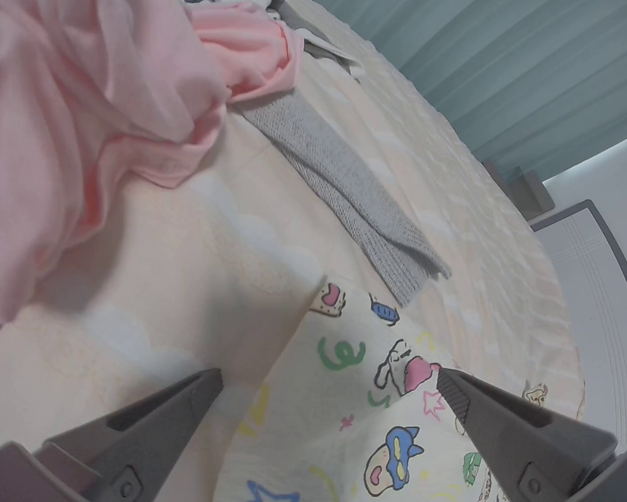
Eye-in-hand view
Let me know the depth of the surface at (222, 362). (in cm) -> 8.3 cm.
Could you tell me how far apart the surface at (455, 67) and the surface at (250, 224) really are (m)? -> 1.296 m.
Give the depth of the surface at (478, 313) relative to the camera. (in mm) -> 210 mm.
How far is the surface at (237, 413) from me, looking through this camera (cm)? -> 7.6 cm.
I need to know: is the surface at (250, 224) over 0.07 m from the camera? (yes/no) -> Yes.
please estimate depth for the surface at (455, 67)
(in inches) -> 31.1 in.
